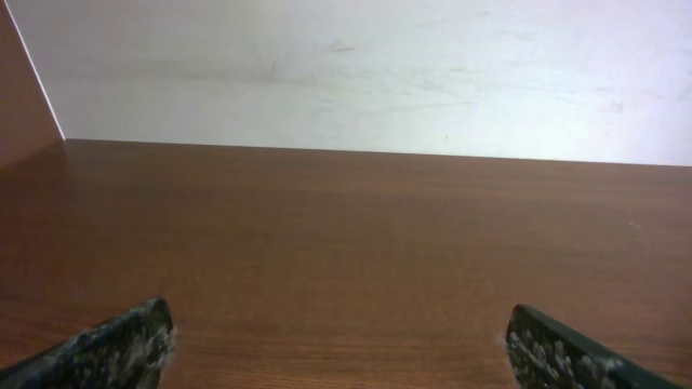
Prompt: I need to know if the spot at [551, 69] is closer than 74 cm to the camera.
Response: yes

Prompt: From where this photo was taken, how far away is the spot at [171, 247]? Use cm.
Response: 39.0

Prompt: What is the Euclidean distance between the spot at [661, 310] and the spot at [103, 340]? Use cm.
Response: 43.2

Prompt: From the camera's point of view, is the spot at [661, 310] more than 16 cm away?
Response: yes

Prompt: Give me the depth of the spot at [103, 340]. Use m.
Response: 0.070

